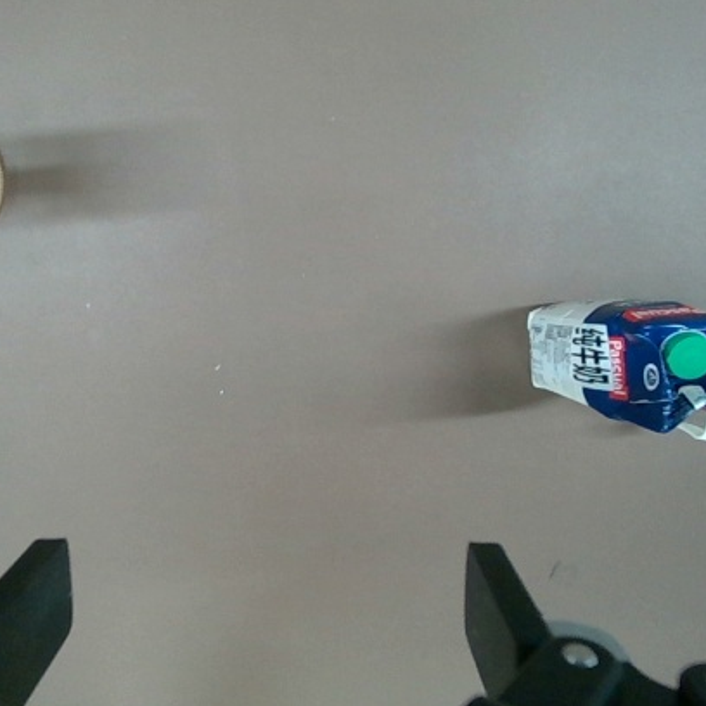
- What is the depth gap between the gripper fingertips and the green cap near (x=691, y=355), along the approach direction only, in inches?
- Measured along the approach axis, the fingertips are short of the green cap near (x=691, y=355) by 11.0 in.
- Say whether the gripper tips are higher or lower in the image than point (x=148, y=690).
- In the image, the gripper tips appear higher than point (x=148, y=690).
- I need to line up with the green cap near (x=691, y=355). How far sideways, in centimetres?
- The side offset from the fingertips to the green cap near (x=691, y=355) works out to 26.1 cm right.
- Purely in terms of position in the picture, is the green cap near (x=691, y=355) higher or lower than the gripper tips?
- The green cap near (x=691, y=355) is higher in the picture.
